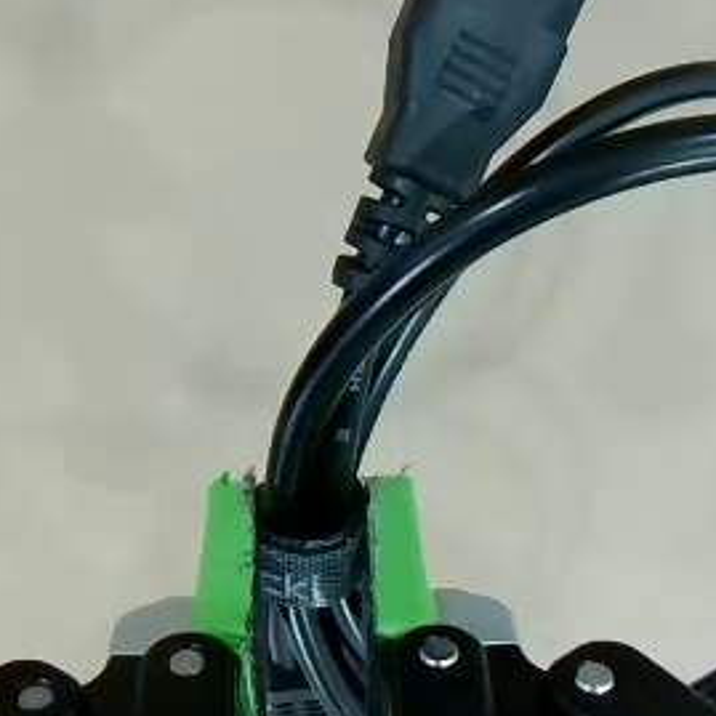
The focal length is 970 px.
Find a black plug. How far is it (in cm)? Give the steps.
Pixel: (483, 27)
Endpoints: (387, 64), (525, 120)
Apparent size = sqrt((525 - 387)^2 + (120 - 64)^2) = 149 px
Actual size: about 2.0 cm
Depth = focal length * actual size / apparent size = 970 * 2.0 / 149 = 13.0 cm
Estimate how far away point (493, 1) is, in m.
0.12
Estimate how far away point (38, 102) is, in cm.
29.2
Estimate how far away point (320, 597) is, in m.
0.14
